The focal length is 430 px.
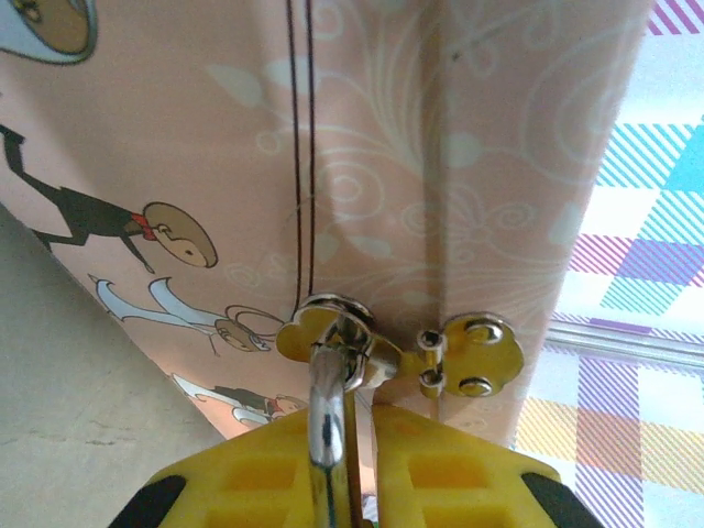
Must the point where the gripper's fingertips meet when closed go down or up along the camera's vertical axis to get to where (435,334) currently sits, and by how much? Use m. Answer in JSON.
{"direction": "up", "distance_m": 0.024}

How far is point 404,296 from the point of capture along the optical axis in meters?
0.066

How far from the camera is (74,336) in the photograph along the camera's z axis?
4.03 inches

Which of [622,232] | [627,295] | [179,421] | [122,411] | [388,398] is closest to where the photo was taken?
[388,398]

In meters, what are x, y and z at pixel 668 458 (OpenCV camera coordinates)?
(0.486, 0.290, 0.644)

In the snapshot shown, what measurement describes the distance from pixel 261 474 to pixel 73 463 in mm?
71

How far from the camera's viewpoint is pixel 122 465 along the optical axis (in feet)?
0.403

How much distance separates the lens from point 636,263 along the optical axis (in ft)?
1.855

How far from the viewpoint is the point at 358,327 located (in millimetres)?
69

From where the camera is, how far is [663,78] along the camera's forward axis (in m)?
0.370

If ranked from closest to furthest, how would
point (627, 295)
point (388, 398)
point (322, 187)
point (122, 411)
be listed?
point (322, 187) < point (388, 398) < point (122, 411) < point (627, 295)

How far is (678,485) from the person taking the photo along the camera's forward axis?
62.3cm

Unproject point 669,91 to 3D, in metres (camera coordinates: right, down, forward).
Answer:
(0.286, -0.153, 0.378)

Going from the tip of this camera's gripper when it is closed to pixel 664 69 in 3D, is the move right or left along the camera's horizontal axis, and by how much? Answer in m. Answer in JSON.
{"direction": "right", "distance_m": 0.271}

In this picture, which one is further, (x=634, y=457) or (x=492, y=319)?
(x=634, y=457)

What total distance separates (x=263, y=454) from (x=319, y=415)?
0.74 inches

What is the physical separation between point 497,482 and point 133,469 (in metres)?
0.112

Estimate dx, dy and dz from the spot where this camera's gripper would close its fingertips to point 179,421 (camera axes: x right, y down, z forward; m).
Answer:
(-0.057, 0.017, 0.051)

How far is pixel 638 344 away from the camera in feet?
2.339

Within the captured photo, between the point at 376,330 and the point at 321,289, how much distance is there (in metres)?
0.011

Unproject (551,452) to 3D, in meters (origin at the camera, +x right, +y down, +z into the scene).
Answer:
(0.327, 0.297, 0.680)

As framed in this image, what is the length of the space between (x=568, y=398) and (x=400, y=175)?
0.799m

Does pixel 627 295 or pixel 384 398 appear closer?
pixel 384 398

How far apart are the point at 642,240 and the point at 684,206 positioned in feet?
0.224

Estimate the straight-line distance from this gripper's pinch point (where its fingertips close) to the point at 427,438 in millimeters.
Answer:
24

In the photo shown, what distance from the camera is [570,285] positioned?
2.114 feet

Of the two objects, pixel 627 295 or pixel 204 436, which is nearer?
pixel 204 436
